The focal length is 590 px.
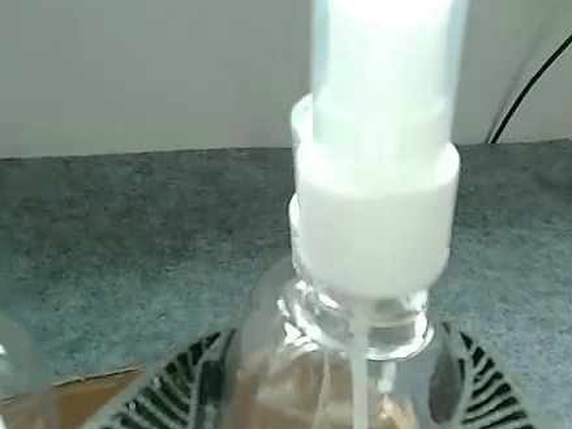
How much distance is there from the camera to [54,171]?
0.33 metres

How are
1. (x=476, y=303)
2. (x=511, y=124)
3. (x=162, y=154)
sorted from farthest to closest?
(x=511, y=124) > (x=162, y=154) > (x=476, y=303)

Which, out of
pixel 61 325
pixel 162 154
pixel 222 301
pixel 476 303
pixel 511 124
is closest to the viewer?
pixel 61 325

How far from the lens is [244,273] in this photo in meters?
0.28

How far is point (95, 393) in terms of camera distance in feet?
0.58

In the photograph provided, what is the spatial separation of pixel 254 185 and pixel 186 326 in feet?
0.38

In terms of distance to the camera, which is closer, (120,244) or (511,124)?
(120,244)

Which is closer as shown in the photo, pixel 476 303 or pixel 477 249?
pixel 476 303

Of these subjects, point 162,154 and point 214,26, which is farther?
point 162,154

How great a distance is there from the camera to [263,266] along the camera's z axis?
0.29 metres

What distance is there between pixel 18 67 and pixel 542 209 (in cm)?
31.6

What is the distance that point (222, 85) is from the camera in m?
0.34

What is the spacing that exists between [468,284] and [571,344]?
55mm

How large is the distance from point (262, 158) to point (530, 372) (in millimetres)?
196

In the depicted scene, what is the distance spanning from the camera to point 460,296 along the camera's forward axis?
29.5 centimetres

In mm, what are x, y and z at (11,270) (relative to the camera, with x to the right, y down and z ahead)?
(-120, 25, 263)

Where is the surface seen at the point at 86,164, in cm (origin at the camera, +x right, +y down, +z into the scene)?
(-11.1, -2.8, 33.3)

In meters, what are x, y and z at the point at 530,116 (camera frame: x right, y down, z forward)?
(0.183, -0.073, 0.435)

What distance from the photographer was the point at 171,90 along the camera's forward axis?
13.24 inches

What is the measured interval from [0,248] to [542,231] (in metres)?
0.30

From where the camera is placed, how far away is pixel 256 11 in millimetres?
324

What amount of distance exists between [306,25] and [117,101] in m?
0.11

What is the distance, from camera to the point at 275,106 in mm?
364
